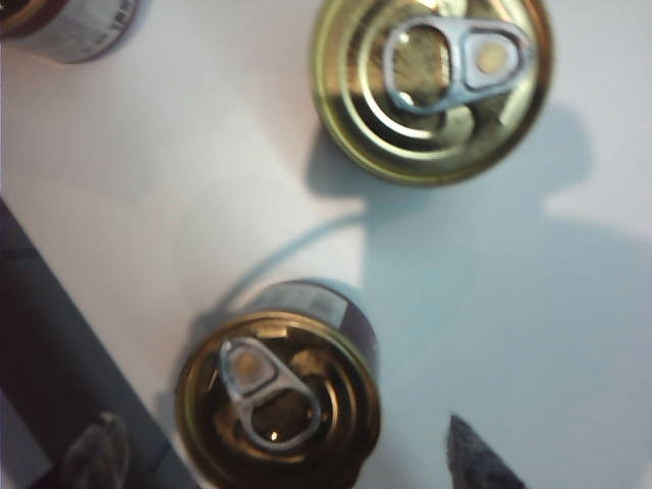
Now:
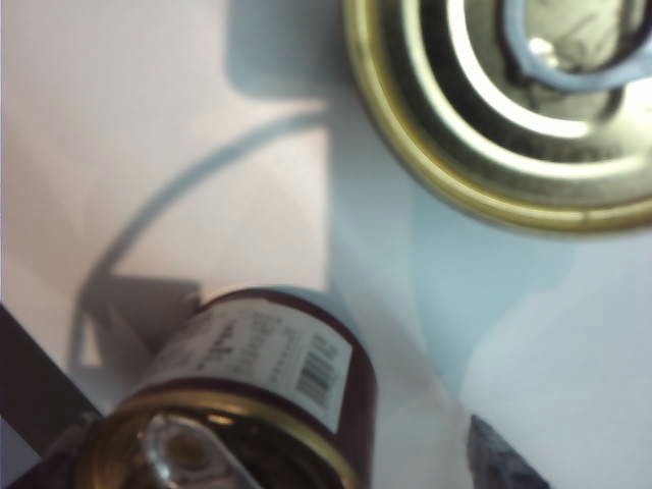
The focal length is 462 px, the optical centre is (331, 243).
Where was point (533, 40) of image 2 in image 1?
[401, 92]
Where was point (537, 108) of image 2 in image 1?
[408, 125]
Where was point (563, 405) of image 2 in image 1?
[479, 353]
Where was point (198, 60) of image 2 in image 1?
[228, 124]
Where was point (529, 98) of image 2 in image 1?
[402, 119]
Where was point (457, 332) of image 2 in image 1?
[399, 299]
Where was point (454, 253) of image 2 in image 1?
[392, 240]
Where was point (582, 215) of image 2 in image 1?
[436, 177]
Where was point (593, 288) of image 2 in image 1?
[483, 260]
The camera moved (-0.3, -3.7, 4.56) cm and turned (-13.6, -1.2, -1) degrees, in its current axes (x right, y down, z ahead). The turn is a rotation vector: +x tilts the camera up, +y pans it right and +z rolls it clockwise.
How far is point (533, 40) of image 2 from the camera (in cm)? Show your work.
Match in image 1: (401, 92)
Lens distortion: small
With the camera's turn undone = (401, 92) rotated by (13.6, 1.2, 1) degrees = (424, -42)
Parallax in x = 424 − 533 = -109 px
Pixels from centre = 424 − 331 = 93 px
Depth = (focal length × move right − pixels from centre × move ahead) / parallax = (462 × (-0.3) − 93 × 4.56) / (-109) = (-138.6 − 424.08) / (-109) = -562.68 / (-109) = 5.2 cm
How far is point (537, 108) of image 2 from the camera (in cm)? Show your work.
Match in image 1: (408, 125)
Lens distortion: small
With the camera's turn undone = (408, 125) rotated by (13.6, 1.2, 1) degrees = (429, -1)
Parallax in y = -1 − 108 = -109 px
Pixels from centre = -1 − 243 = -244 px
Depth = (focal length × move down − pixels from centre × move ahead) / parallax = (462 × (-3.7) − (-244) × 4.56) / (-109) = (-1709.4 − (-1112.64)) / (-109) = -596.76 / (-109) = 5.5 cm
